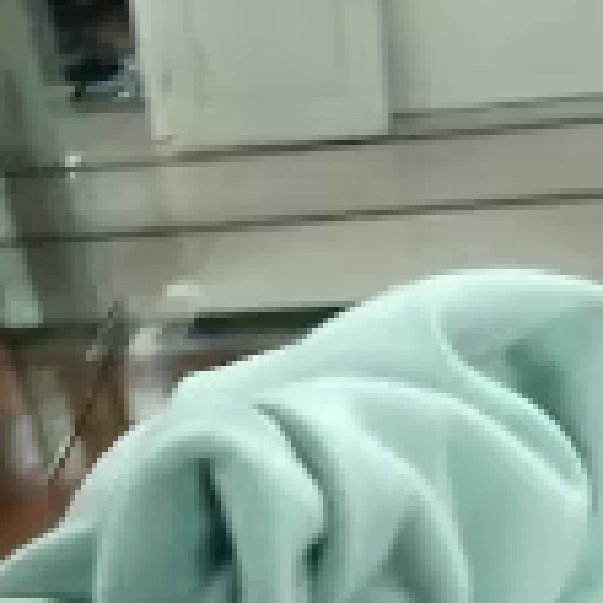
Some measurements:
Query: How much distance separates the camera from the surface at (169, 218)?
Result: about 7.2 ft
Query: Compute the depth of the surface at (508, 234) in camera coordinates.
Result: about 6.8 ft
Query: How much distance separates the camera from the surface at (471, 164)?
Result: about 6.9 ft
Query: How far away does the surface at (261, 325) sit from the point where this was shot?
Result: about 7.3 ft
